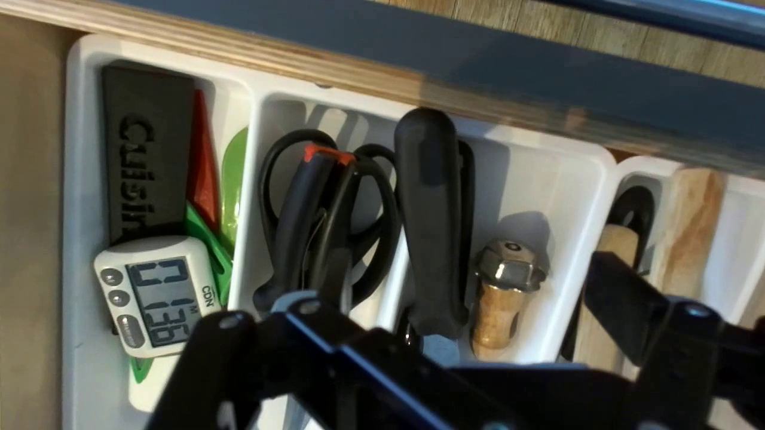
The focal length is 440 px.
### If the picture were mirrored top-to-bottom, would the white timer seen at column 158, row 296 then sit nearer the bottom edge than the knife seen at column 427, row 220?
no

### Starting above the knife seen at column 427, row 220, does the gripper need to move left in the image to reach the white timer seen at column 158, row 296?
yes

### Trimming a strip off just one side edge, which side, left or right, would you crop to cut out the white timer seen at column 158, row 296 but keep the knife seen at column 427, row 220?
left

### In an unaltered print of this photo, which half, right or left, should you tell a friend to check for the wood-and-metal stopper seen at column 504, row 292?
right

